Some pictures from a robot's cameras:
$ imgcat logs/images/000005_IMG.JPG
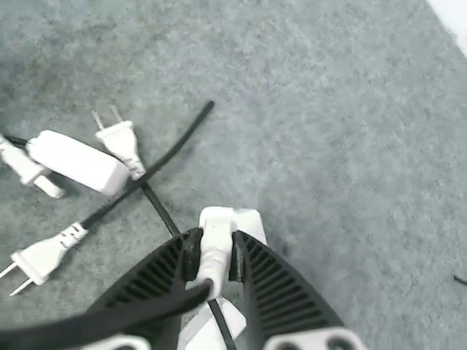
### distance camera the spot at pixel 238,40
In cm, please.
25.2 cm

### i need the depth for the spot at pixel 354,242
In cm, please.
26.7 cm

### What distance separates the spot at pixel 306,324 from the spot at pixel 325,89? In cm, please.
22.7 cm

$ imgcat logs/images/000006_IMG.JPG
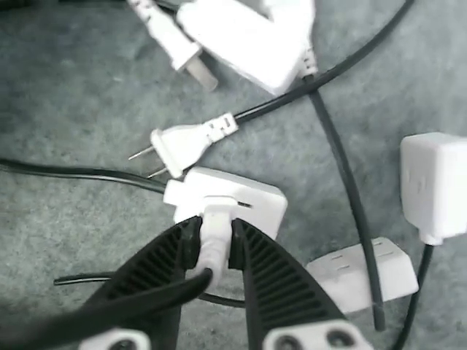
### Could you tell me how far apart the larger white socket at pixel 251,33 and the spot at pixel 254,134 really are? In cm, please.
5.1 cm

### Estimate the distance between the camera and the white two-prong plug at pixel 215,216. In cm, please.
13.4 cm

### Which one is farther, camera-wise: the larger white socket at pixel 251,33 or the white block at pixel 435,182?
the white block

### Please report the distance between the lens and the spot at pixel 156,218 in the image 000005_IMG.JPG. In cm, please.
22.4 cm

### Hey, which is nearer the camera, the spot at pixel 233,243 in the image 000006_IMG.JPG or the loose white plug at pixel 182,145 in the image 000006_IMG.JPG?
the spot at pixel 233,243 in the image 000006_IMG.JPG

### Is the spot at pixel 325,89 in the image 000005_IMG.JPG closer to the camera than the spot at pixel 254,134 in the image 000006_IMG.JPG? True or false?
false

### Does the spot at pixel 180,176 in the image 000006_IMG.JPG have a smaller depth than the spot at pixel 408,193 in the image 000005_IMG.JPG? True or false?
true

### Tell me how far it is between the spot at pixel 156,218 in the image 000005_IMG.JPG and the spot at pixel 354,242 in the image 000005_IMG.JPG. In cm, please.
15.8 cm

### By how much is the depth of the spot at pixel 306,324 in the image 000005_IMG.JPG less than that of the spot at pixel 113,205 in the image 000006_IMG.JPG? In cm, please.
9.4 cm

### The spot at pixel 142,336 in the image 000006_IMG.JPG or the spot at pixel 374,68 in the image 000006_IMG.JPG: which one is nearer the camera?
the spot at pixel 142,336 in the image 000006_IMG.JPG

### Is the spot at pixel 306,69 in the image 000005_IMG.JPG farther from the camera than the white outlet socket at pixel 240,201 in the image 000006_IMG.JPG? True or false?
true

